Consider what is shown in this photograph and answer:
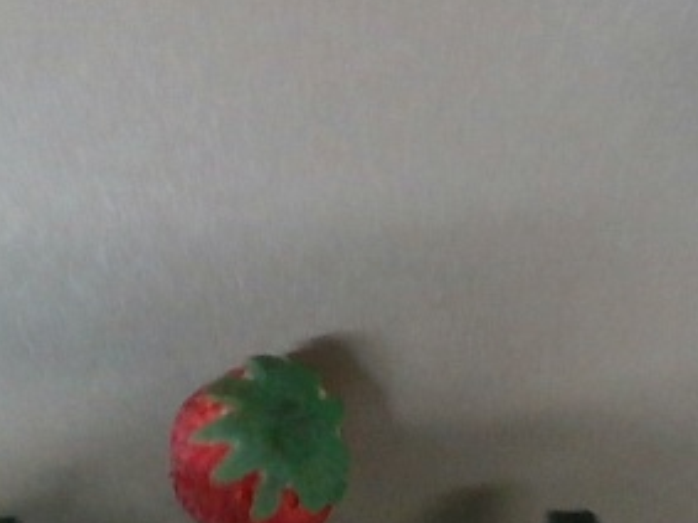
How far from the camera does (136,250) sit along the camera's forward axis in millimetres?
183

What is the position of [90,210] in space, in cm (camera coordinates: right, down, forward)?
(-5.0, -1.0, 18.4)

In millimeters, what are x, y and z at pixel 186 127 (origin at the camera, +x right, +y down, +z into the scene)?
(-31, -26, 179)

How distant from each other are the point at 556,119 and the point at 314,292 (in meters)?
0.05

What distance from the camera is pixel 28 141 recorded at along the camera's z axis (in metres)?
0.19

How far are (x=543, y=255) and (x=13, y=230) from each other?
0.10m

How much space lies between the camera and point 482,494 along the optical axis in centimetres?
17.7

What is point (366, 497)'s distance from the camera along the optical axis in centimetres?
18.2

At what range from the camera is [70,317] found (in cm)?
18.8

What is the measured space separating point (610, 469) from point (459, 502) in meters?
0.03

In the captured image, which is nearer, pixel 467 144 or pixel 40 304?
pixel 467 144

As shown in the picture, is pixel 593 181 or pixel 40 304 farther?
pixel 40 304

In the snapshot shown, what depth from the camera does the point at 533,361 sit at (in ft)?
0.57

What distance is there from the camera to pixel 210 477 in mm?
159

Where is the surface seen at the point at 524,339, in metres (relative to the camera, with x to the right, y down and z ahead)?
(0.031, 0.014, 0.172)

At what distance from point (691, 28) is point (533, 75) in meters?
0.03

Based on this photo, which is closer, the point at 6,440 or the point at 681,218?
the point at 681,218

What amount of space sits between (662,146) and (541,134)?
2.1 cm

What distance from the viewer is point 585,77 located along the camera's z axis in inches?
6.43

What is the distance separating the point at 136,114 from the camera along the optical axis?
0.595 ft

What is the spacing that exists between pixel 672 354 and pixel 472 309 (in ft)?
0.12
